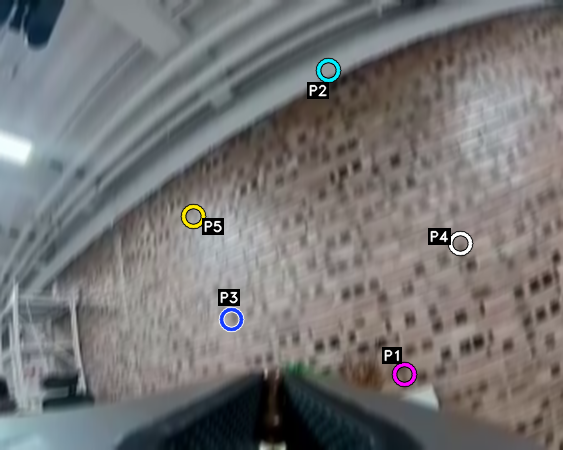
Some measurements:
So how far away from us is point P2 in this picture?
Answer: Looks like 1.37 meters.
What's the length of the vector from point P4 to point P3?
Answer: roughly 1.13 meters
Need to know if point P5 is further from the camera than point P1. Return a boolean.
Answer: True
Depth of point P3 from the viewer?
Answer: It's roughly 1.24 meters from the lens.
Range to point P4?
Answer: The depth is 0.89 meters.
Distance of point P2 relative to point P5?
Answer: Looks like 1.20 meters.
